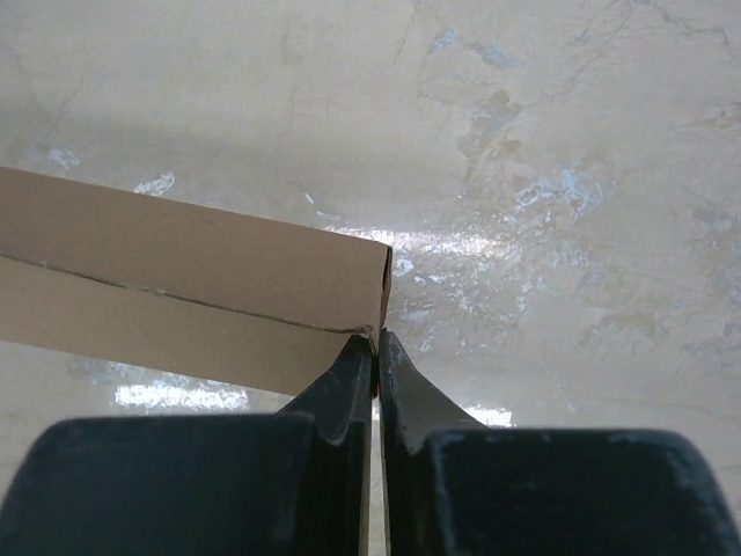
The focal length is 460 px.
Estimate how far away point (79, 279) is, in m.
0.144
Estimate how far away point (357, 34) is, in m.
0.346
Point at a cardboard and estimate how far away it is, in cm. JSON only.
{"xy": [114, 275], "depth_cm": 14.2}
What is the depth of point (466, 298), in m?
0.349
